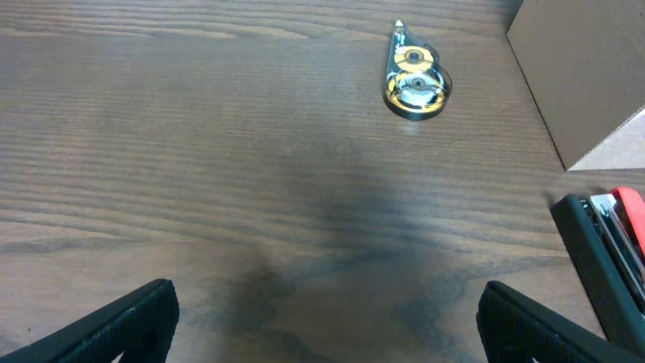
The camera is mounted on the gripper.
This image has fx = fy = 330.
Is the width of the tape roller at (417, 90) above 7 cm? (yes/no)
No.
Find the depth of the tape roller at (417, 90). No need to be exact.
Roughly 23 cm.
